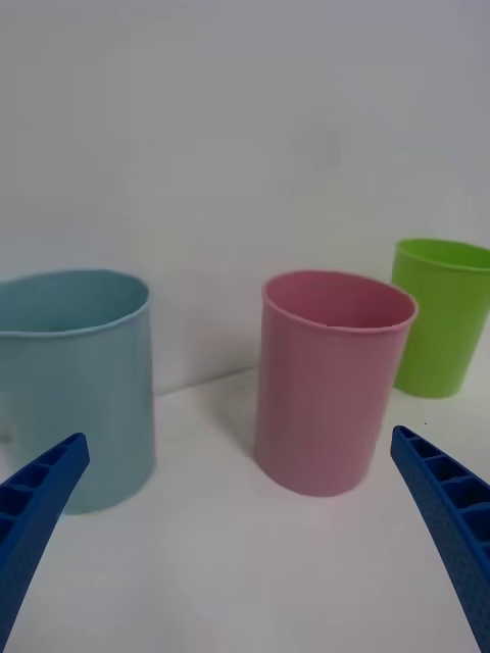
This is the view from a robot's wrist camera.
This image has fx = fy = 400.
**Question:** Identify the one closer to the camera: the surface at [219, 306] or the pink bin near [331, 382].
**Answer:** The pink bin near [331, 382]

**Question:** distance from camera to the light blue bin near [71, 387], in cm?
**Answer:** 35.4 centimetres

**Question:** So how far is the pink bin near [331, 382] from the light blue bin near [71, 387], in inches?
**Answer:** 9.4 inches

